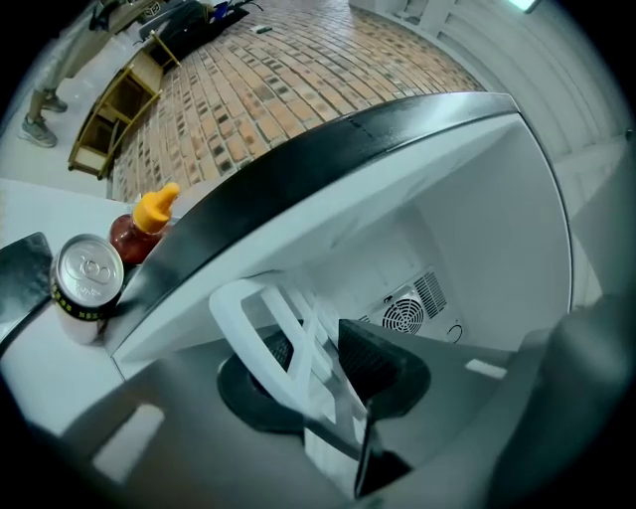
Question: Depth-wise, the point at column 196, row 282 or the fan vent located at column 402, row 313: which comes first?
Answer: Of the fan vent located at column 402, row 313 and the point at column 196, row 282, the one nearer the lens is the point at column 196, row 282.

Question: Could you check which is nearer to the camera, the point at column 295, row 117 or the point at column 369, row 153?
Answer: The nearer to the camera, of the point at column 295, row 117 and the point at column 369, row 153, is the point at column 369, row 153.

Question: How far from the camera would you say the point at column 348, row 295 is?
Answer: Looking through the camera, the point at column 348, row 295 is about 250 mm away.

